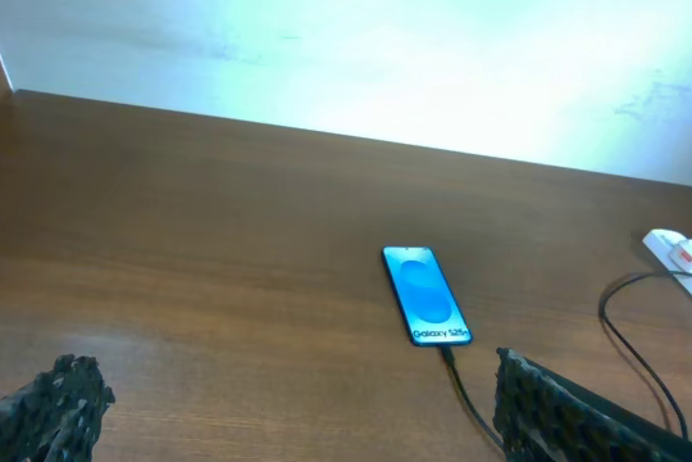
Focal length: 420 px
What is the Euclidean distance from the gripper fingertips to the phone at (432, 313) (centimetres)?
44.7

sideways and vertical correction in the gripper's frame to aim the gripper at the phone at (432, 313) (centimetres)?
15.7 to the right; 24.1 down

